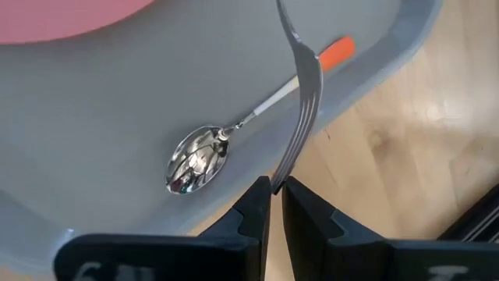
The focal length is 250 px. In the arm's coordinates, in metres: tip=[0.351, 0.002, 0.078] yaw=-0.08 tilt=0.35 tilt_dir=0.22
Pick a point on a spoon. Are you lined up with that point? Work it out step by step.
Spoon: pixel (199, 160)
Going straight down, the gripper lands at: (230, 144)
Error right in the picture ≈ -0.023 m
Error up in the picture ≈ -0.008 m
Picture right, in the arm's axes = (cos(yaw), sin(yaw)) = (cos(-0.08), sin(-0.08)) = (0.997, -0.080)
Picture up, in the arm's axes = (-sin(yaw), cos(yaw)) = (0.080, 0.997)
Move = error right × picture right + error up × picture up = -0.023 × (0.997, -0.080) + (-0.008) × (0.080, 0.997) = (-0.024, -0.006) m
New position = tip + move = (0.351, 0.002) + (-0.024, -0.006) = (0.327, -0.004) m
Length of the move = √((-0.024)² + (-0.006)²) = 0.025 m
Lined up (within 0.02 m)? 0.025 ≥ 0.02, so no
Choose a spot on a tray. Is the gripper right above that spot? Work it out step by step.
Tray: pixel (93, 117)
Going straight down, the gripper lands at: (230, 144)
Error right in the picture ≈ -0.083 m
Error up in the picture ≈ 0.024 m
Picture right, in the arm's axes = (cos(yaw), sin(yaw)) = (cos(-0.08), sin(-0.08)) = (0.997, -0.080)
Picture up, in the arm's axes = (-sin(yaw), cos(yaw)) = (0.080, 0.997)
Move = error right × picture right + error up × picture up = -0.083 × (0.997, -0.080) + 0.024 × (0.080, 0.997) = (-0.081, 0.031) m
New position = tip + move = (0.351, 0.002) + (-0.081, 0.031) = (0.270, 0.033) m
Length of the move = √((-0.081)² + 0.031²) = 0.087 m
Lined up (within 0.02 m)? 0.087 ≥ 0.02, so no
